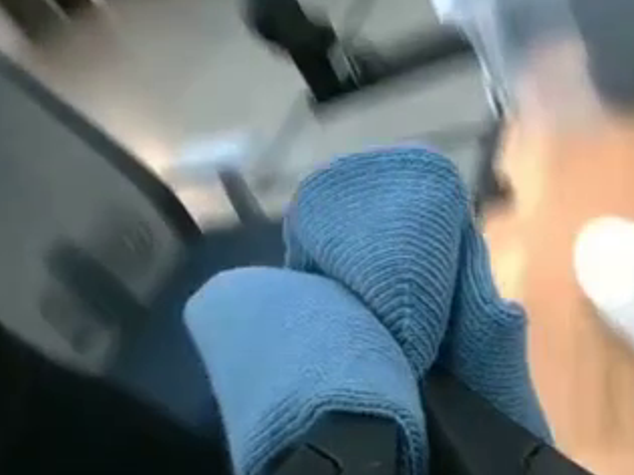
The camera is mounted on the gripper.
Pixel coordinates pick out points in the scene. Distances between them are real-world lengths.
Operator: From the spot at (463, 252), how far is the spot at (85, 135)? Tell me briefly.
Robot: Roughly 145 centimeters in a straight line.
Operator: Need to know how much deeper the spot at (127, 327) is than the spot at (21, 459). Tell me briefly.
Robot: Looks like 83 centimeters.
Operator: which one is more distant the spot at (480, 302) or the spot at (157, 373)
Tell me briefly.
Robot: That would be the spot at (157, 373).
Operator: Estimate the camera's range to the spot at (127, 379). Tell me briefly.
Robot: Approximately 130 centimeters.
